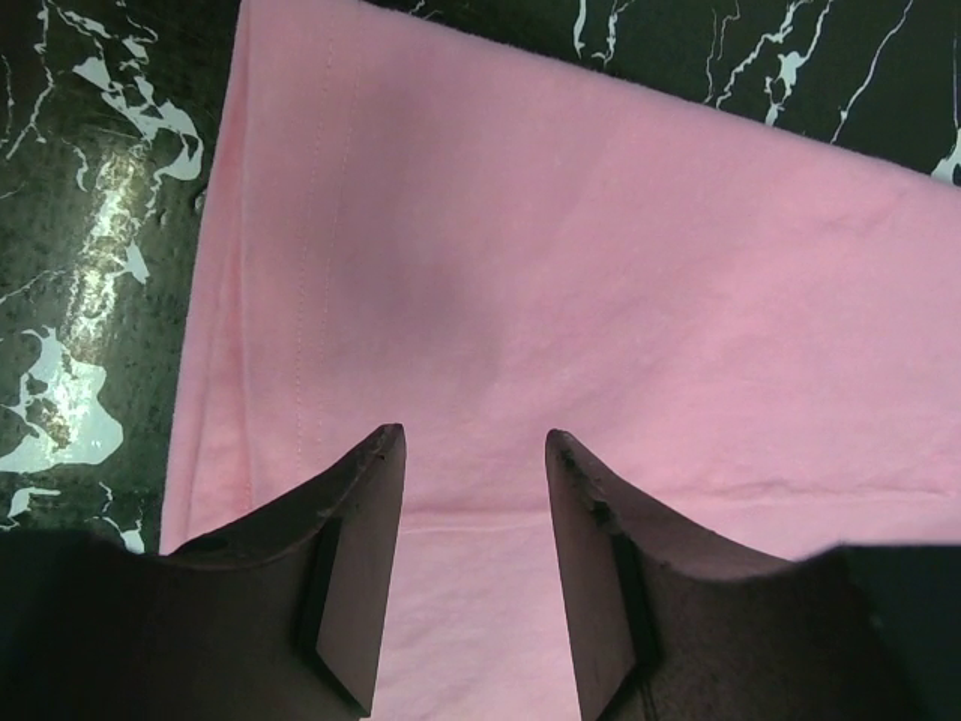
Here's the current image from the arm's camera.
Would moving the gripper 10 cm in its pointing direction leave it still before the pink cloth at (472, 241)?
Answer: No
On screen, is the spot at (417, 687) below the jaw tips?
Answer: Yes
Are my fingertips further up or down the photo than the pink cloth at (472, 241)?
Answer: Down
